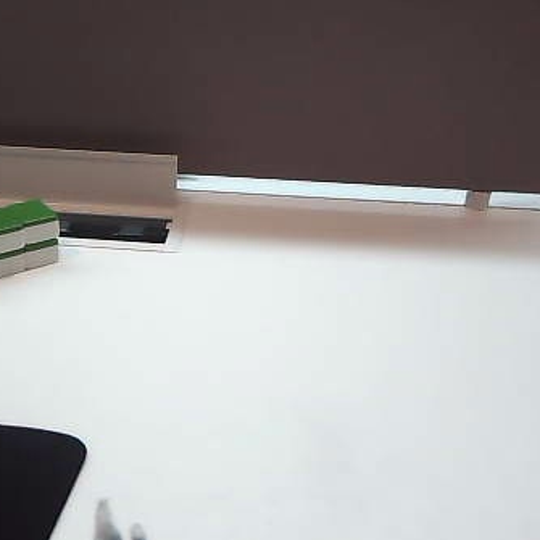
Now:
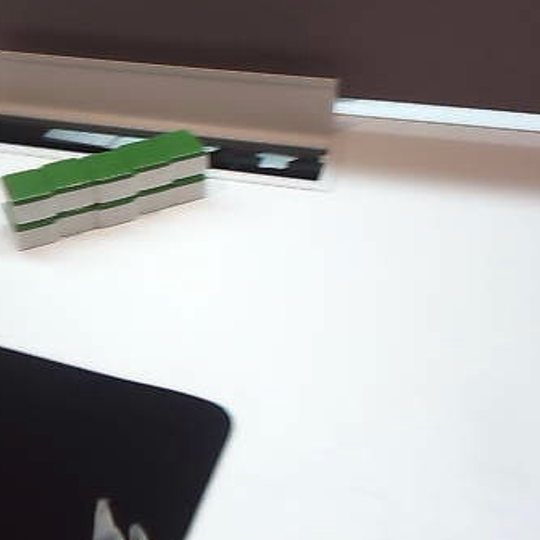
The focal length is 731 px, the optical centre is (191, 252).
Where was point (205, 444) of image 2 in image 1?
[63, 470]
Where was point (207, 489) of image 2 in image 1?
[64, 511]
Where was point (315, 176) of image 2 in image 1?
[161, 240]
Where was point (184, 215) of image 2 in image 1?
[37, 279]
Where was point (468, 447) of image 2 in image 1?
[305, 450]
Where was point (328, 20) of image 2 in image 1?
[164, 103]
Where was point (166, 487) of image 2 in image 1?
[23, 513]
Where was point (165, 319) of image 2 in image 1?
[20, 368]
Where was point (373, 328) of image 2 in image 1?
[217, 360]
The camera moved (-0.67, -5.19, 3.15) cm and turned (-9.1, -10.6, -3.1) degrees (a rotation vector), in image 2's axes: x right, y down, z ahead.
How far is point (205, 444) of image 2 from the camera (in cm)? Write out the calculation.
Same point in image 1: (63, 470)
Lens distortion: small
Corrected for the turn = (63, 470) rotated by (9.1, 10.6, 3.1) degrees = (194, 342)
Parallax in y = 342 - 444 = -102 px
Pixels from centre = 342 - 252 = 90 px
Depth = (focal length * move down - pixels from centre * move ahead) / parallax = (731 * (-5.19) - 90 * 3.15) / (-102) = (-3793.89 - 283.5) / (-102) = -4077.39 / (-102) = 40.0 cm
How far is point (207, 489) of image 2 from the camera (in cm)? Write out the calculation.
Same point in image 1: (64, 511)
Lens distortion: small
Corrected for the turn = (64, 511) rotated by (9.1, 10.6, 3.1) degrees = (193, 380)
Parallax in y = 380 - 489 = -109 px
Pixels from centre = 380 - 252 = 128 px
Depth = (focal length * move down - pixels from centre * move ahead) / parallax = (731 * (-5.19) - 128 * 3.15) / (-109) = (-3793.89 - 403.2) / (-109) = -4197.09 / (-109) = 38.5 cm
